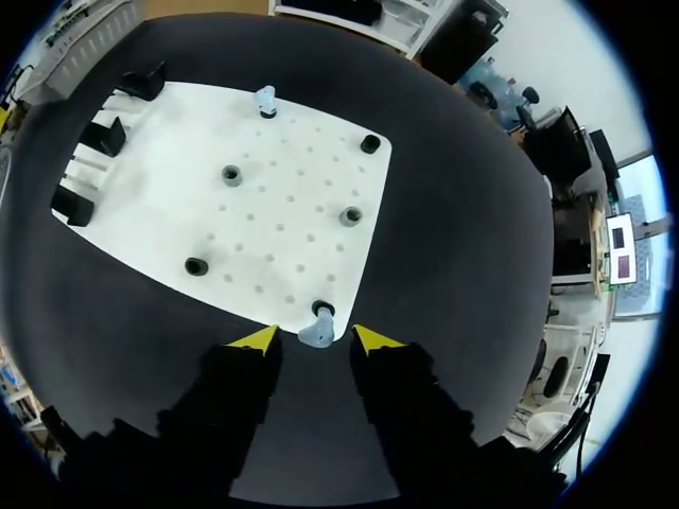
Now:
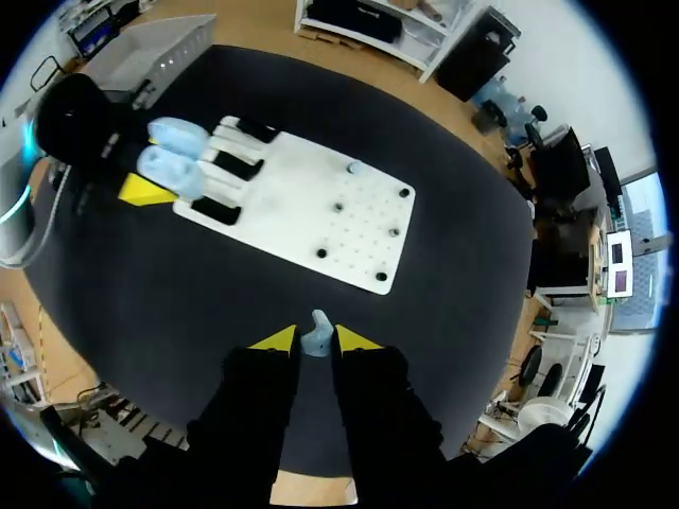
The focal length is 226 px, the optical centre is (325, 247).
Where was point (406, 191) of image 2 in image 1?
[374, 141]
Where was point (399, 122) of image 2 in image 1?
[361, 57]
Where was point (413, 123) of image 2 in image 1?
[383, 60]
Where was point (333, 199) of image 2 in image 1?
[229, 163]
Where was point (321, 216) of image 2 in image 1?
[205, 195]
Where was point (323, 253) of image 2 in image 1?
[199, 267]
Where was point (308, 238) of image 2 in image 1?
[180, 237]
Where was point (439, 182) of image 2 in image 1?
[432, 136]
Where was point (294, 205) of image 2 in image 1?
[164, 181]
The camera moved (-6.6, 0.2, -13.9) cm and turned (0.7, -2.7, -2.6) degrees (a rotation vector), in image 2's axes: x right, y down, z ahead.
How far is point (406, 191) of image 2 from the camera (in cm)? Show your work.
Match in image 1: (374, 141)
Lens distortion: too large to triangulate
Depth ≈ 28.7 cm
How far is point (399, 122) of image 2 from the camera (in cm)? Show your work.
Match in image 1: (361, 57)
Lens distortion: too large to triangulate
Depth ≈ 32.1 cm
